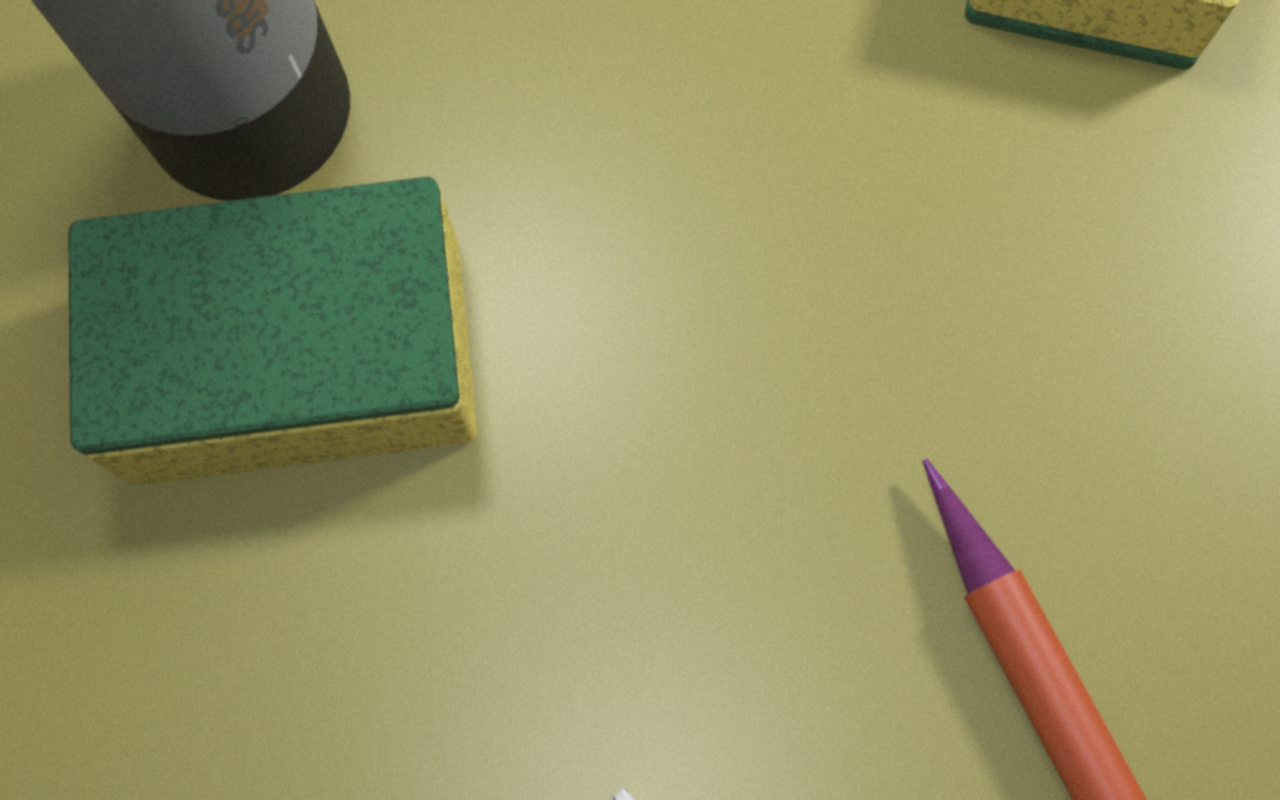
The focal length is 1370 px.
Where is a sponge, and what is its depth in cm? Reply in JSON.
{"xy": [268, 332], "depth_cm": 33.4}
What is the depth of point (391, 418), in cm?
33.5
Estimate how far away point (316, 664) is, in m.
0.350
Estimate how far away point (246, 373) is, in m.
0.331
